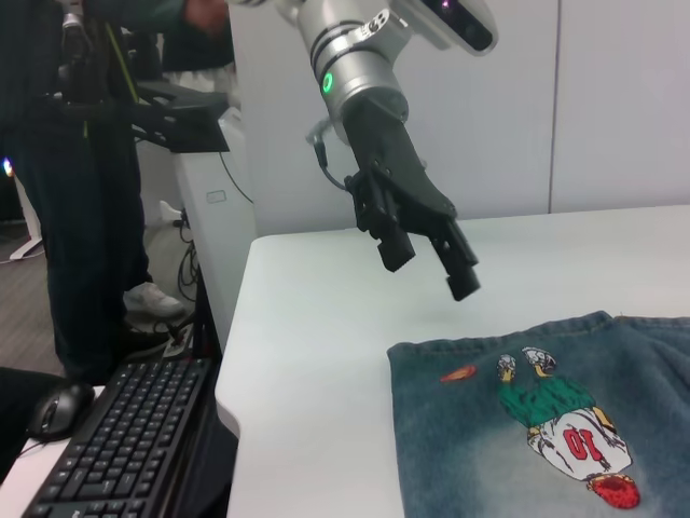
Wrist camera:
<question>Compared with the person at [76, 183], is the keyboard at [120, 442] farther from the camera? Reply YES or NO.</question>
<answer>NO.</answer>
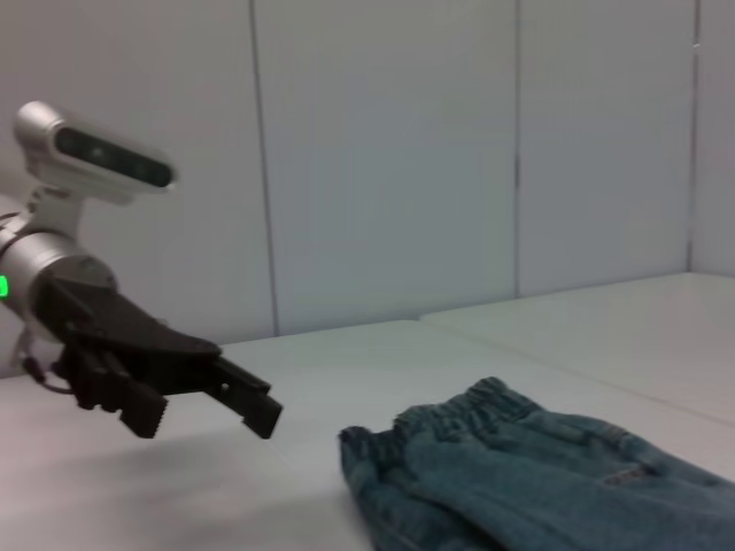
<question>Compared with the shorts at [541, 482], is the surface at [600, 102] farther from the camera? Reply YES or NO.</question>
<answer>YES.</answer>
